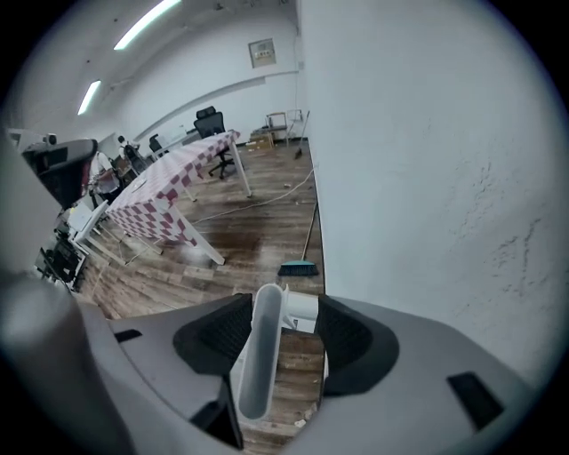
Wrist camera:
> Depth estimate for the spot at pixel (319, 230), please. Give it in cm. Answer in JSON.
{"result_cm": 115.2}
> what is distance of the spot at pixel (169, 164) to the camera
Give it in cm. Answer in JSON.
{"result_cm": 76.1}
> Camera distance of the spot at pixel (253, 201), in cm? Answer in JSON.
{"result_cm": 152.6}
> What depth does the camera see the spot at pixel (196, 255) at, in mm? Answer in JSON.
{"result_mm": 1152}
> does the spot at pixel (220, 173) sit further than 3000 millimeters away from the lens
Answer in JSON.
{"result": false}
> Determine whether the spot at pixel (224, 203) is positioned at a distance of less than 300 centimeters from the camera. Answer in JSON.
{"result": true}
